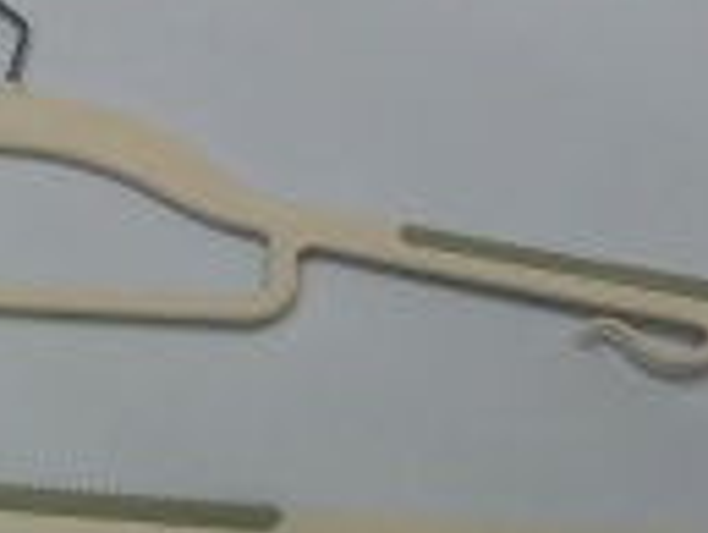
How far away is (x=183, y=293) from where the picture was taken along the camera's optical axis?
0.861 ft

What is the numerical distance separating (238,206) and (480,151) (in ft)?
0.205

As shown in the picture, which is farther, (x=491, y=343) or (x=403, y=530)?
(x=491, y=343)

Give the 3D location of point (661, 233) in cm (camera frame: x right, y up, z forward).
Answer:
(6.8, 0.8, 28.6)

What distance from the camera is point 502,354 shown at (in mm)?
259

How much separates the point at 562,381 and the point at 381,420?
0.038 meters

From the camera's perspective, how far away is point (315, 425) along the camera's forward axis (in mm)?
244

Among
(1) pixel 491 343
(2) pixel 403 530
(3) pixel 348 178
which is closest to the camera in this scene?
(2) pixel 403 530

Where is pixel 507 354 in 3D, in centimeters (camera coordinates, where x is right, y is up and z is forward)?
(3.0, -1.8, 26.0)

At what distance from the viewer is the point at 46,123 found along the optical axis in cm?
29.7

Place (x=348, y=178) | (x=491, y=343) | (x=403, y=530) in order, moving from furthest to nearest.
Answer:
1. (x=348, y=178)
2. (x=491, y=343)
3. (x=403, y=530)

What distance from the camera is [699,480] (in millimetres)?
243

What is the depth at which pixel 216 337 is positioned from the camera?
257 millimetres

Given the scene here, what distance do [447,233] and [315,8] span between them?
0.308 ft

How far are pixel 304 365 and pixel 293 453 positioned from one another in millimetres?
22

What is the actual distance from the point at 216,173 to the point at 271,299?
4.3cm

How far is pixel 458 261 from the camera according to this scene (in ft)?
0.900

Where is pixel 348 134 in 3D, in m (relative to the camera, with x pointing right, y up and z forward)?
(-0.002, 0.033, 0.303)

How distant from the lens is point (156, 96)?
0.309m

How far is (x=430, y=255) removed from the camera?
0.275m

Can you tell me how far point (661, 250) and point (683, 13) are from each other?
93mm
